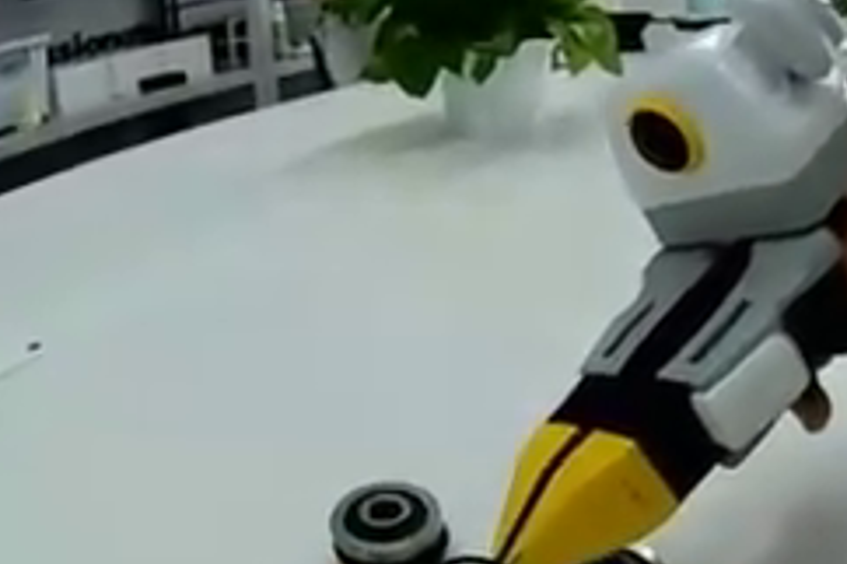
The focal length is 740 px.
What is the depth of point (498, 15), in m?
0.802
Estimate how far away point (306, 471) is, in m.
0.322
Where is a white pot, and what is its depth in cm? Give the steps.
Position in the image: (495, 106)
Edges: (453, 119), (547, 82)
Size in the image = sqrt((547 - 453)**2 + (119 - 82)**2) = 101 px
True size ~ 12.9 cm
Distance from the camera = focal length * true size / size in the image = 740 * 12.9 / 101 = 94.5 cm
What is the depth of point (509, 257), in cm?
54.0
